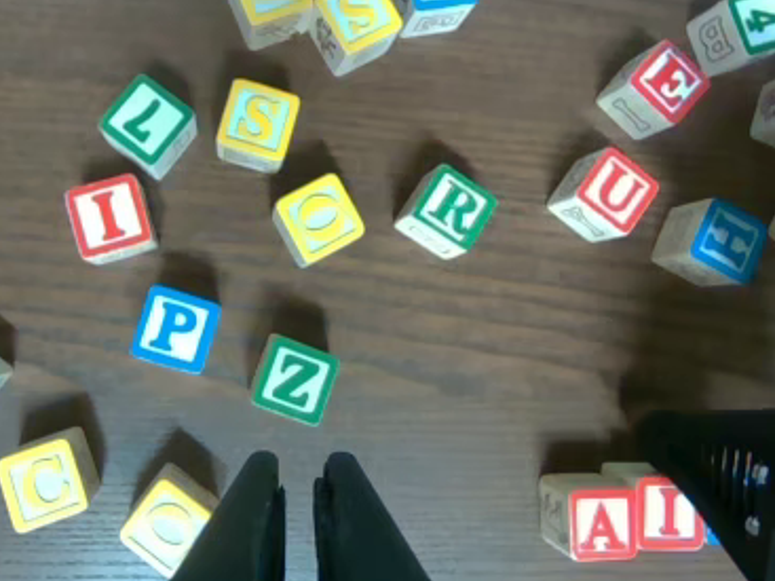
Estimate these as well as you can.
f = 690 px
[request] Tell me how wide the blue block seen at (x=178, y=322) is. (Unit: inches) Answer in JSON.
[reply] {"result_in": 1.2}
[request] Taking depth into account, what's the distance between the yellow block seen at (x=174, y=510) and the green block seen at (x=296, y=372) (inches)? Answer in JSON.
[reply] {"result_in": 2.9}
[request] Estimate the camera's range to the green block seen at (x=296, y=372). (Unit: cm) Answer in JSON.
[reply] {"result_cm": 28.3}
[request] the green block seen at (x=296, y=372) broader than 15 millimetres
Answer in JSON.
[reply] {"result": true}
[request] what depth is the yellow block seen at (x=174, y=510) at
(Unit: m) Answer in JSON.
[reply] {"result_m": 0.273}
